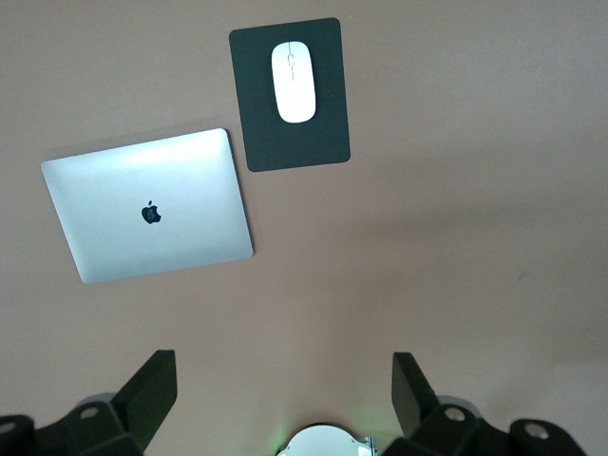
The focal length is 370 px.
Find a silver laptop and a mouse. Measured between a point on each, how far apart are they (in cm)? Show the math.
Silver laptop: at (155, 206), depth: about 59.7 cm
Mouse: at (292, 64), depth: about 52.9 cm
Difference in the image plane: about 30.2 cm
Depth difference = 59.7 - 52.9 = 6.8 cm
Total distance = sqrt(difference in the image plane^2 + depth difference^2) = sqrt(30.2^2 + 6.8^2) = 31.0 cm
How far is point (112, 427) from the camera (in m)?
0.10
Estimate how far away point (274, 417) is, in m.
0.71
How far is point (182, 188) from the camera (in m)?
0.59
